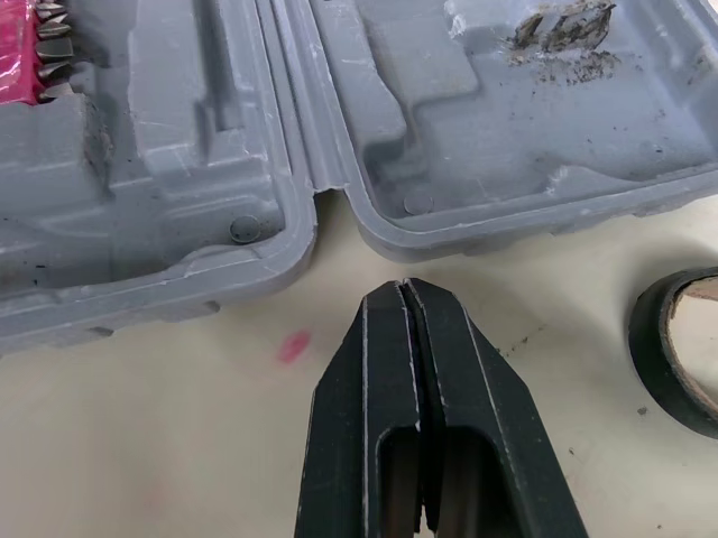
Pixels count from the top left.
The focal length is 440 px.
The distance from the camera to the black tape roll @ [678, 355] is 106 mm.
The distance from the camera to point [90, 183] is 104 mm.
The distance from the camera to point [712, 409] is 92 mm.
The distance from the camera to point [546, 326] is 108 mm.
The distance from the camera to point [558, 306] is 110 mm.
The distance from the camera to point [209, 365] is 102 mm.
